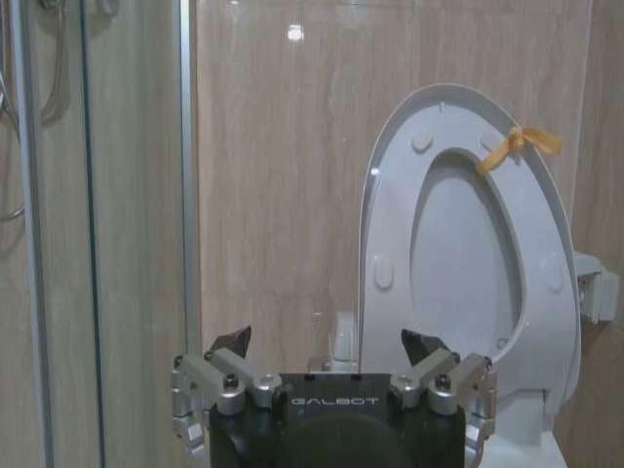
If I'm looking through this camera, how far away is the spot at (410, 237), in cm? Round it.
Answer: 54 centimeters
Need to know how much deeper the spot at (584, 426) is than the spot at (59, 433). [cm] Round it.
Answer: 36 centimeters
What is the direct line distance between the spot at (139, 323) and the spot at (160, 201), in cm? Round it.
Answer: 23 centimeters
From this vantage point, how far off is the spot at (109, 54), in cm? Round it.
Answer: 78 centimeters
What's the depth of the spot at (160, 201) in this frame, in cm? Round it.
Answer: 78 centimeters
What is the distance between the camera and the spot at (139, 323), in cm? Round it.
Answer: 69 centimeters
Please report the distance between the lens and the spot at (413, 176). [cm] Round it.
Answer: 56 centimeters
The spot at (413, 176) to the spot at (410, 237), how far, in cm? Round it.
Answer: 8 centimeters
